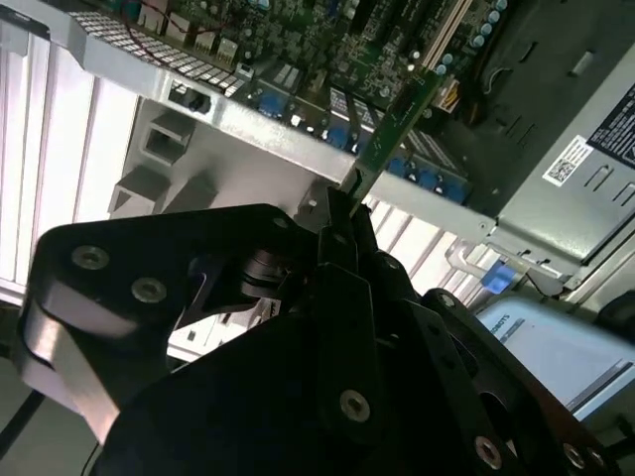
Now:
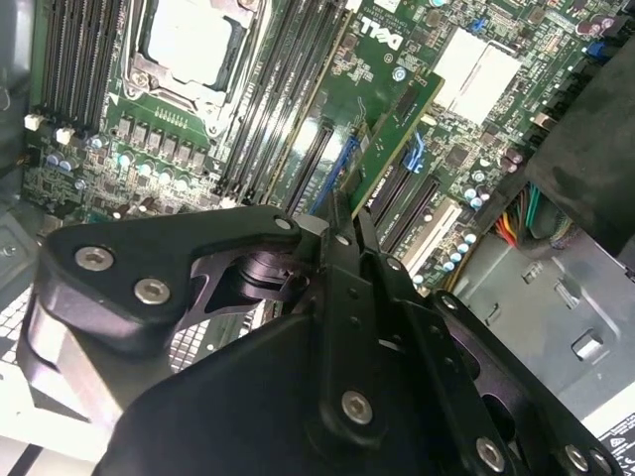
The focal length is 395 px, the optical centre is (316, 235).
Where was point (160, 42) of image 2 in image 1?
out of view
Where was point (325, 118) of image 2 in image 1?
out of view
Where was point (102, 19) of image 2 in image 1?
out of view
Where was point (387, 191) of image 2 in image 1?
out of view
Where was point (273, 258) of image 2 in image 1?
moved
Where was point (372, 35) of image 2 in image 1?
out of view
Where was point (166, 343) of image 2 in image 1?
on the gripper
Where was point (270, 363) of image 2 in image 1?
on the gripper
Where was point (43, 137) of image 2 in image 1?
out of view
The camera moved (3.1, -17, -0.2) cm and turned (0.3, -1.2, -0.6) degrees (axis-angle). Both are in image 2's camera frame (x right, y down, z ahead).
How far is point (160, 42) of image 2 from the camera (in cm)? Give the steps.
Same point in image 1: out of view, so can't triangulate
Depth ≈ 23.0 cm
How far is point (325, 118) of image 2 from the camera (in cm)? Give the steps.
Same point in image 1: out of view, so can't triangulate
Depth ≈ 25.5 cm
